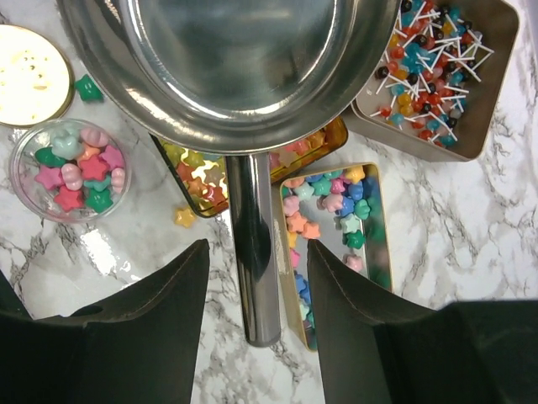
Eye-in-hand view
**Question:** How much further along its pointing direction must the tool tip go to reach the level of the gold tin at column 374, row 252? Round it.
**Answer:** 13 cm

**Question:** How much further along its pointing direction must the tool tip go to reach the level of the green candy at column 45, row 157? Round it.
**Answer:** 13 cm

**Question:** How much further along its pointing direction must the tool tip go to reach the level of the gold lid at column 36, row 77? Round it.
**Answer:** 18 cm

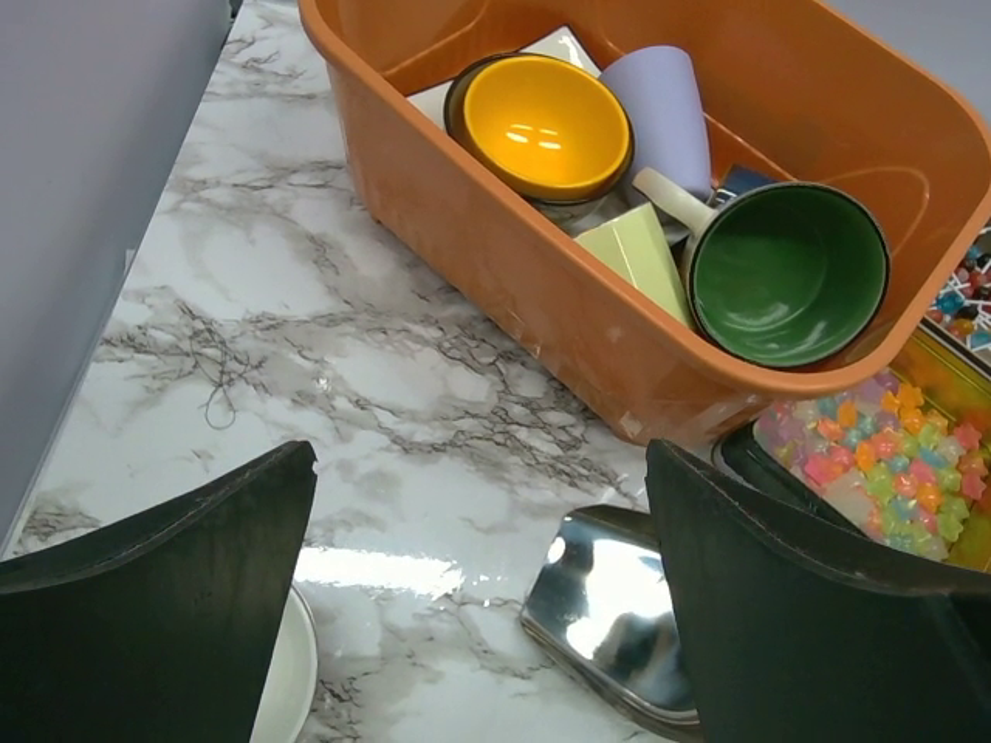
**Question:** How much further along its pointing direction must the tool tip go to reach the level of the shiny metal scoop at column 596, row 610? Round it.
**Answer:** 5 cm

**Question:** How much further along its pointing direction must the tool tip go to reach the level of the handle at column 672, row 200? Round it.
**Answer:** 22 cm

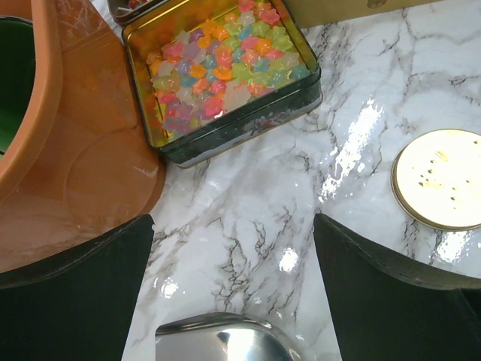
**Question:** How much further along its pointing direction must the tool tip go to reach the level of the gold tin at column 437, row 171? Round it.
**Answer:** 8 cm

